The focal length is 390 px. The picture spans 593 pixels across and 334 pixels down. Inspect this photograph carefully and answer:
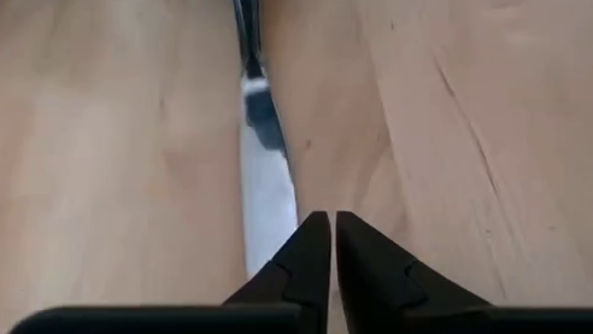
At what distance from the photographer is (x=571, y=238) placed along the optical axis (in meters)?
0.108

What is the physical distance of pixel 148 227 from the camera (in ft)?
0.443

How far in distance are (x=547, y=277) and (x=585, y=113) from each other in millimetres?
58

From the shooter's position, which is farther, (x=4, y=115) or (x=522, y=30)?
(x=4, y=115)

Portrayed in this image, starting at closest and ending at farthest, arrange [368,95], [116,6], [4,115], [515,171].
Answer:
1. [515,171]
2. [368,95]
3. [4,115]
4. [116,6]

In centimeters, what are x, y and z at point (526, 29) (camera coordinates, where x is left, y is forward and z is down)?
(-8.8, 14.7, -5.2)

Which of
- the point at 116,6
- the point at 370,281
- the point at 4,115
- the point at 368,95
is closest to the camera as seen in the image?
the point at 370,281

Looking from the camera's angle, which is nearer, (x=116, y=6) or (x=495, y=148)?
(x=495, y=148)

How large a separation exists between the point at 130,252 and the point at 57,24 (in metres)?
0.153

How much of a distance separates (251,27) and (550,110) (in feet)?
0.388

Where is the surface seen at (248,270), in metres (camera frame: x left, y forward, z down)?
(0.014, 0.118, 0.031)

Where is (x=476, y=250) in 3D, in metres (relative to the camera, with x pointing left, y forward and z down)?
(-0.052, 0.111, 0.024)

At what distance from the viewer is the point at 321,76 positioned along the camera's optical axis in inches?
6.03

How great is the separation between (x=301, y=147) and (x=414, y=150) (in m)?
0.038

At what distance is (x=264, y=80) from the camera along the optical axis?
0.157m

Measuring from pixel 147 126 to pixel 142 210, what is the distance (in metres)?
0.038

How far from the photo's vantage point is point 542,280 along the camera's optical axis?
105mm

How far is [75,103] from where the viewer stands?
17.3 centimetres

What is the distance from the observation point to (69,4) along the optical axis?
0.220 metres

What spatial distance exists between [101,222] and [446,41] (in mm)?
145

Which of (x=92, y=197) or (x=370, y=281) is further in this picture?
(x=92, y=197)

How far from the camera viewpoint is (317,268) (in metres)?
0.072

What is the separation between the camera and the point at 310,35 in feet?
0.544
